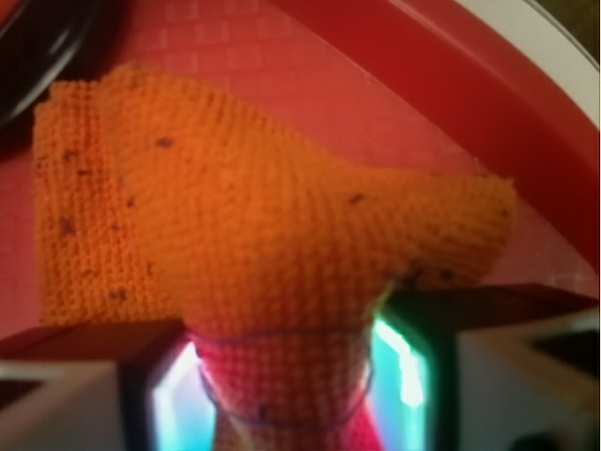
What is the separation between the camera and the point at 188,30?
0.293 feet

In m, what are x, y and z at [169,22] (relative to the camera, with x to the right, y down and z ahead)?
(-0.035, -0.063, 0.089)

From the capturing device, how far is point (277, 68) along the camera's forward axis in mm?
87

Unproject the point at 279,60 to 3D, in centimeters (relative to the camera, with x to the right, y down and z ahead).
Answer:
(-0.2, -4.9, 8.8)

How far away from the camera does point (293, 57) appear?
0.088 metres

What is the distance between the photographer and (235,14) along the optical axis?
0.089 meters

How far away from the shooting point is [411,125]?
0.085 meters

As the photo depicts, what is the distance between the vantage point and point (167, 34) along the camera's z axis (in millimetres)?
89

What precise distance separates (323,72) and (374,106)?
0.69 inches

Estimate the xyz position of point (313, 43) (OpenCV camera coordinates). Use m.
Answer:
(0.008, -0.054, 0.088)

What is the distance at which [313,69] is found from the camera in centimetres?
8.7

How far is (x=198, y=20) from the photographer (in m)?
0.089

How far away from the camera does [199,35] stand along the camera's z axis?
0.292ft
